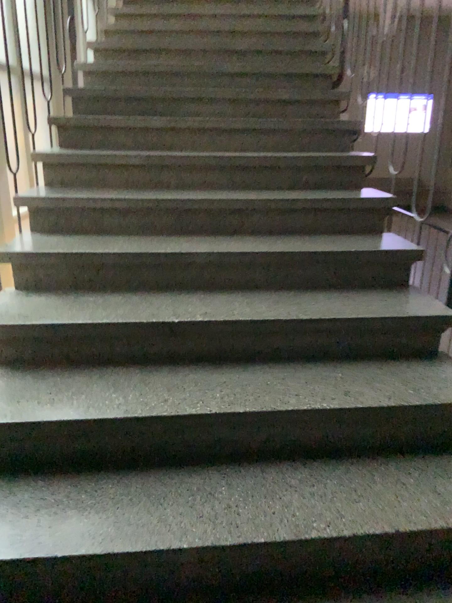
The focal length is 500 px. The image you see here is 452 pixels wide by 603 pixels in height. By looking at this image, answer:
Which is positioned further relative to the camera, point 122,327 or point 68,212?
point 68,212

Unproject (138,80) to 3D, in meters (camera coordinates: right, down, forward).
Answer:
(-0.55, -1.37, 3.20)

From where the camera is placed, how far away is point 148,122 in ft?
9.12

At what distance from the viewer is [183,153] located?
2488mm

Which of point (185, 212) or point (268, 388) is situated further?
point (185, 212)

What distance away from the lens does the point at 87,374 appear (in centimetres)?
160

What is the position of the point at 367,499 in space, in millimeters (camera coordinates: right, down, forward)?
(366, 526, 1291)

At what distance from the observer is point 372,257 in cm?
195

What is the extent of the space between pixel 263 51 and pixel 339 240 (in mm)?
1961

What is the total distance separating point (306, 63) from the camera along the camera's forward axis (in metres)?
3.32

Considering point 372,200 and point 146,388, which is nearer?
point 146,388

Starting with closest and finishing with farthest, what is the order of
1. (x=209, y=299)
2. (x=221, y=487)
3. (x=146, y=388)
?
(x=221, y=487) → (x=146, y=388) → (x=209, y=299)

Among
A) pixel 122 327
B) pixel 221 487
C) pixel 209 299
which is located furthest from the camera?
pixel 209 299

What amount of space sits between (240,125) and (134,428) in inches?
76.7

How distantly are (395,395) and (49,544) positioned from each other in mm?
1017

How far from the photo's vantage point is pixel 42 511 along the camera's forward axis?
1240mm

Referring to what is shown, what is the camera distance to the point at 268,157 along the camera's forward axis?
8.14 feet

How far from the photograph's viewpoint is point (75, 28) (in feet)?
11.2

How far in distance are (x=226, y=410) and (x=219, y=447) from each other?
0.41ft

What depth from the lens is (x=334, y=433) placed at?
150 cm

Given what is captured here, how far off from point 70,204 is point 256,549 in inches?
60.1

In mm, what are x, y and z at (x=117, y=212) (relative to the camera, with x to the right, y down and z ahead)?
(-456, -352, 2131)

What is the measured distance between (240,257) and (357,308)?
48 cm
